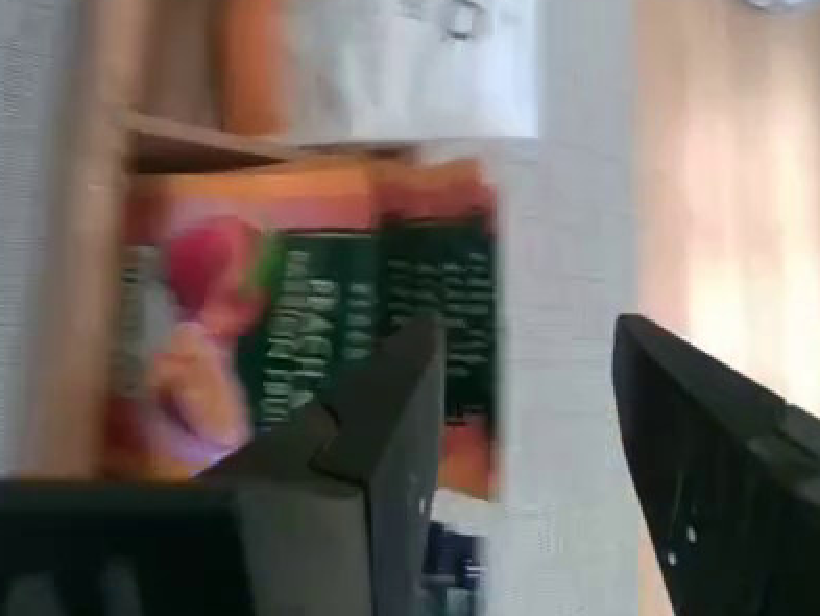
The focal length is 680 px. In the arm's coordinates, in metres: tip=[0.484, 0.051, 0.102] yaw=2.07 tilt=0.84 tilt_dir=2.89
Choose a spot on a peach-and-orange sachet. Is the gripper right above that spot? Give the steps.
Peach-and-orange sachet: at (305, 326)
Going straight down, the gripper lands at: (274, 372)
Error right in the image: about -0.019 m (measured in the arm's xy plane; from this camera angle, the point appears right of the landing spot)
Error up in the image: about 0.008 m
Image right, in the arm's axes = (cos(yaw), sin(yaw)) = (cos(2.07), sin(2.07)) = (-0.479, 0.878)
Image up, in the arm's axes = (-sin(yaw), cos(yaw)) = (-0.878, -0.479)
Move = error right * image right + error up * image up = -0.019 * (-0.479, 0.878) + 0.008 * (-0.878, -0.479) = (0.002, -0.021) m
Target = tip + move = (0.484, 0.051) + (0.002, -0.021) = (0.486, 0.030) m
Length of the move = sqrt(0.002^2 + (-0.021)^2) = 0.021 m
Lined up (within 0.02 m)? 0.021 >= 0.02, so no
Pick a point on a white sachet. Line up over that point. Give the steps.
White sachet: at (428, 19)
Going straight down, the gripper lands at: (274, 372)
Error right in the image: about 0.010 m
Error up in the image: about 0.087 m
Image right, in the arm's axes = (cos(yaw), sin(yaw)) = (cos(2.07), sin(2.07)) = (-0.479, 0.878)
Image up, in the arm's axes = (-sin(yaw), cos(yaw)) = (-0.878, -0.479)
Move = error right * image right + error up * image up = 0.010 * (-0.479, 0.878) + 0.087 * (-0.878, -0.479) = (-0.081, -0.033) m
Target = tip + move = (0.484, 0.051) + (-0.081, -0.033) = (0.403, 0.018) m
Length of the move = sqrt((-0.081)^2 + (-0.033)^2) = 0.087 m
Lined up before the move (within 0.02 m)? 0.087 >= 0.02, so no
